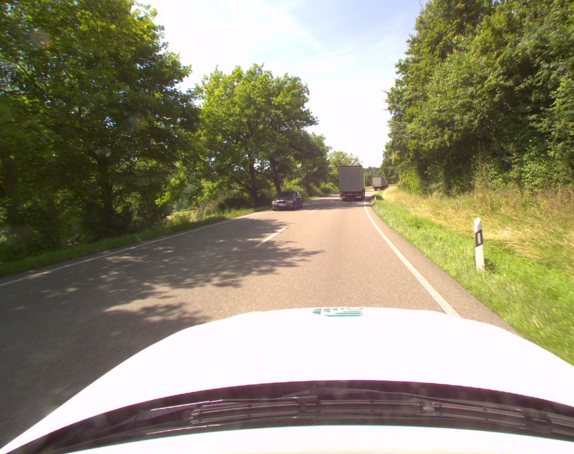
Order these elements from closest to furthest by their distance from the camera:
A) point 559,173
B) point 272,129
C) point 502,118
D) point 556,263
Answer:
1. point 556,263
2. point 559,173
3. point 502,118
4. point 272,129

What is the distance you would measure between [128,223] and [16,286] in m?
9.18

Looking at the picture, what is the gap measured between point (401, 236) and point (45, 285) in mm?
8497

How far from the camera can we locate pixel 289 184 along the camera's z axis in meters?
48.8

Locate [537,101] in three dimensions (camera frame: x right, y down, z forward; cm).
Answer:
(813, -397, 888)

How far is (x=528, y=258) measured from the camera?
18.8 ft

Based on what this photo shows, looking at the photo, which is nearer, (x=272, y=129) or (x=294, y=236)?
(x=294, y=236)

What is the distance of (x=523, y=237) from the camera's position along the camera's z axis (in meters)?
6.50

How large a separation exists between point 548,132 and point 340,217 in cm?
974

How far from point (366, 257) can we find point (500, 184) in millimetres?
8328

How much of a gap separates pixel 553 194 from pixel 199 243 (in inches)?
424

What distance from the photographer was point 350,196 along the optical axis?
1341 inches

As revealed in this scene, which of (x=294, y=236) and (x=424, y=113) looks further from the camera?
(x=424, y=113)

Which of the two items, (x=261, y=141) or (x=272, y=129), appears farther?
(x=272, y=129)

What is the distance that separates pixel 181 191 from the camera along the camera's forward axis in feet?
92.3

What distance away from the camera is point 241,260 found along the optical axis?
7.28 meters

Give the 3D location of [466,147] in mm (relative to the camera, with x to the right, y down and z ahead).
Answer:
(9789, -4209, 15740)

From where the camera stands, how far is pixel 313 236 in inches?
403

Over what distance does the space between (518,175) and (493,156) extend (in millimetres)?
2871

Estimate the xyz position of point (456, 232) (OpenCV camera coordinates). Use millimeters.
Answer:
(5384, 193, 9484)

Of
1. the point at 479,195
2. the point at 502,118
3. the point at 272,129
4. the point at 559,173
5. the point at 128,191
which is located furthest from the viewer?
the point at 272,129

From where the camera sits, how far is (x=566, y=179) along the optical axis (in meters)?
8.34

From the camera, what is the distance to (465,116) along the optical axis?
12.5m
